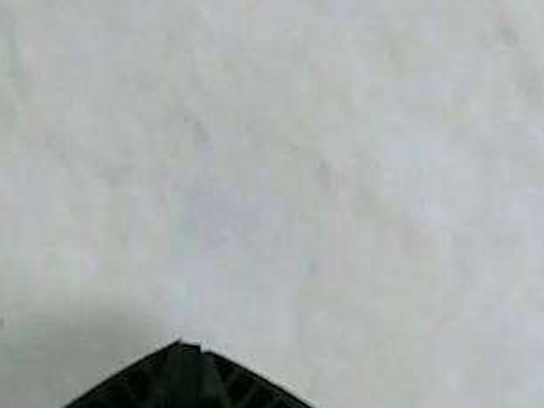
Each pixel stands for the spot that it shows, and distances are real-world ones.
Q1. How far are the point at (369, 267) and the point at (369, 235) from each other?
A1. Around 0.2 inches.

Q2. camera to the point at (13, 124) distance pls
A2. About 6.0 inches from the camera.

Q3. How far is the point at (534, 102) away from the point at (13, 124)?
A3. Somewhere around 3.7 inches.

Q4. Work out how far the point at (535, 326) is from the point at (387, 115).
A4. Close to 1.8 inches.

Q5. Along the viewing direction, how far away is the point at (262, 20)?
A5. The point at (262, 20) sits about 6.0 inches away.

